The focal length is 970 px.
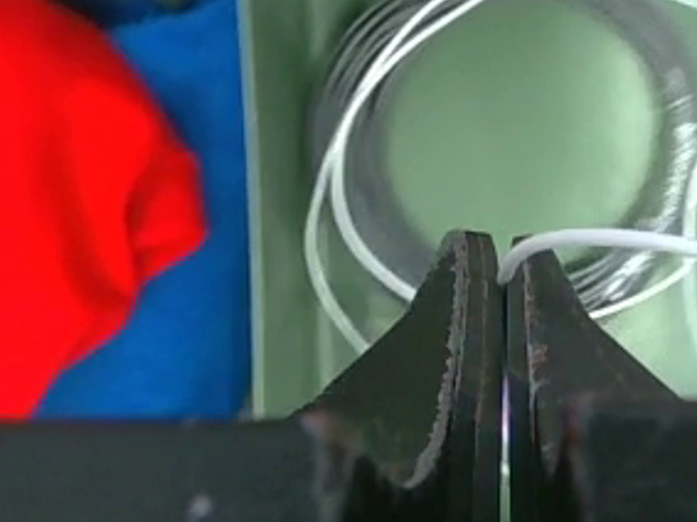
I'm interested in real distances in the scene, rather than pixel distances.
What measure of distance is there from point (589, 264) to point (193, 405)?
0.120 m

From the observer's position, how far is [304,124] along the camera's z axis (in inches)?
11.27

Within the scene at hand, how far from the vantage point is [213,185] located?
10.66 inches

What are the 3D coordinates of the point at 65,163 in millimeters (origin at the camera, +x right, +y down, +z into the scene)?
(-70, -25, 256)

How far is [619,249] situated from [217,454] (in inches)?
10.33

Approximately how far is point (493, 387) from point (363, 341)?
8.67 inches

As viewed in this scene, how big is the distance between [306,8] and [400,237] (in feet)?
0.243

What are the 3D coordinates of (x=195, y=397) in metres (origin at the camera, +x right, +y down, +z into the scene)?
(-0.040, 0.036, 0.280)

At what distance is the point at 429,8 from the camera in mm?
265

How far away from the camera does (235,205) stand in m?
0.272

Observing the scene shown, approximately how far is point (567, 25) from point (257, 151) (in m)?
0.101

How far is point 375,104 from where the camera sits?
0.283m

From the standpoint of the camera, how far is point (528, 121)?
286 millimetres

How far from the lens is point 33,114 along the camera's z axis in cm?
25.4

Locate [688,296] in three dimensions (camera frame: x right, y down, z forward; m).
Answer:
(0.104, 0.012, 0.287)

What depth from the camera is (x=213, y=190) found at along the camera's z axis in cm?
27.1

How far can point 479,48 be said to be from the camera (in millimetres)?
283

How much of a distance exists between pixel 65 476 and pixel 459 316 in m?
0.072
